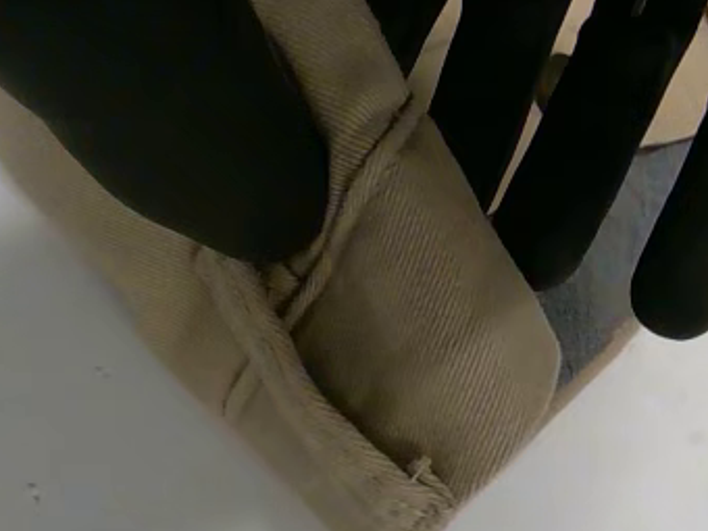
Is the surface at [40, 282] nearer the camera than the surface at [675, 350] is? True or false?
Answer: True.
Seen from the camera, which is farther off, the surface at [559, 452] or the surface at [656, 271]?
Answer: The surface at [559, 452] is farther.
How far away from the viewer does the surface at [125, 415] sit?
Answer: 5.5 inches from the camera.
Depth reading at the surface at [28, 215]?
Answer: Depth: 5.8 inches.
